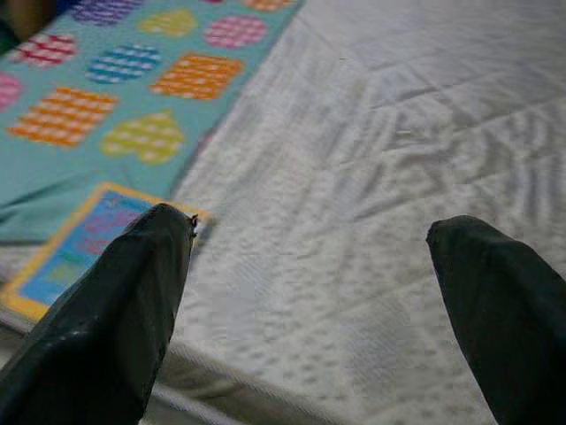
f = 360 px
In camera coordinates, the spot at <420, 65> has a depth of 669 mm.
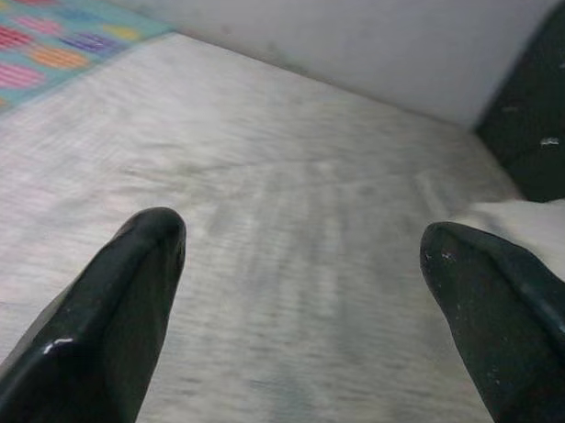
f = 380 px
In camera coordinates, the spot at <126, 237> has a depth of 80 mm.
